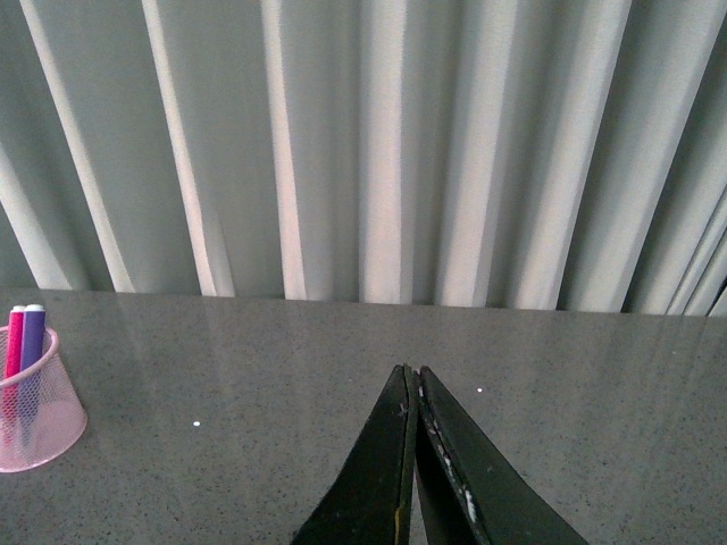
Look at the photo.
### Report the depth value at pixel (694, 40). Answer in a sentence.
Pixel (694, 40) lies at roughly 44.9 centimetres from the camera.

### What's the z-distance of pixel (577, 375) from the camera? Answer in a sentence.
Pixel (577, 375) is at a depth of 51.2 centimetres.

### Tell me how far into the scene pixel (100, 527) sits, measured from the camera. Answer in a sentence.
The distance between the lens and pixel (100, 527) is 34.9 centimetres.

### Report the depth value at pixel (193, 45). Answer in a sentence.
In camera coordinates, pixel (193, 45) has a depth of 49.8 centimetres.

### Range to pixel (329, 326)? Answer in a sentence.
In this image, the depth of pixel (329, 326) is roughly 60.1 centimetres.

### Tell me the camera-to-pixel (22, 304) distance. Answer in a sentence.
The distance from the camera to pixel (22, 304) is 64.4 centimetres.

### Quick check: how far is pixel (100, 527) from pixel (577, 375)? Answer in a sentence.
As the crow flies, pixel (100, 527) to pixel (577, 375) is 48.4 centimetres.

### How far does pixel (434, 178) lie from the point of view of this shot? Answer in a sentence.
Measured from the camera, pixel (434, 178) is 59.3 centimetres away.

